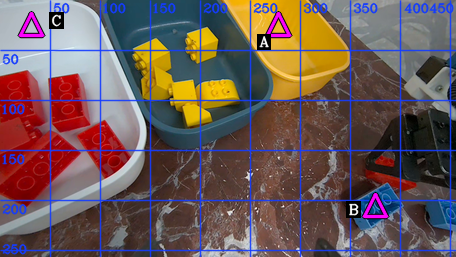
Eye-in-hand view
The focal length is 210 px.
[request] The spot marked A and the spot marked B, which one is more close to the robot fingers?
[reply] spot marked B
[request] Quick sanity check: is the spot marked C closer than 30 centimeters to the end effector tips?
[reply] no
